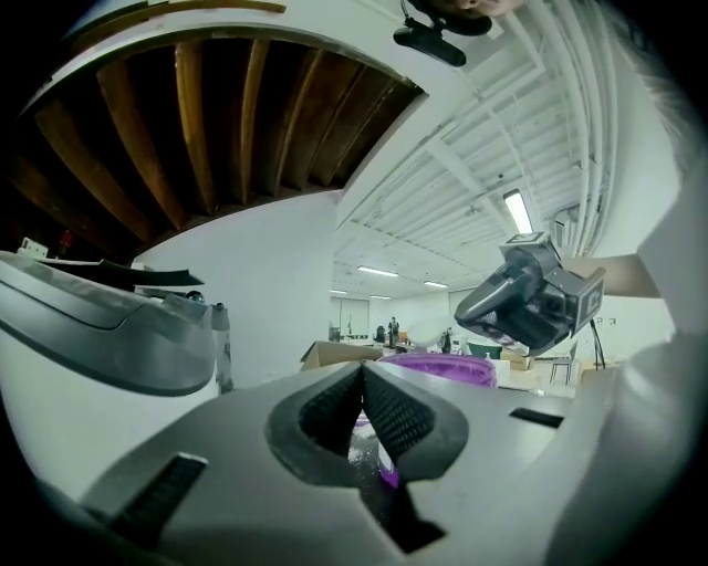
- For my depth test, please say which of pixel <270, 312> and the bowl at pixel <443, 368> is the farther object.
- Pixel <270, 312>, I'd say.
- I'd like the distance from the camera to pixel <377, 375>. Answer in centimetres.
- Roughly 8.7 cm from the viewpoint.
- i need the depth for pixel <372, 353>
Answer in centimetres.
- I'd say 115.6 cm.
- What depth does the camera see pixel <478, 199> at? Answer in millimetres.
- That's 1531 mm.
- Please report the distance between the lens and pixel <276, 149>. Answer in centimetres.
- It's 85.3 cm away.
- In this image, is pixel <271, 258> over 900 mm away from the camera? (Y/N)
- Y
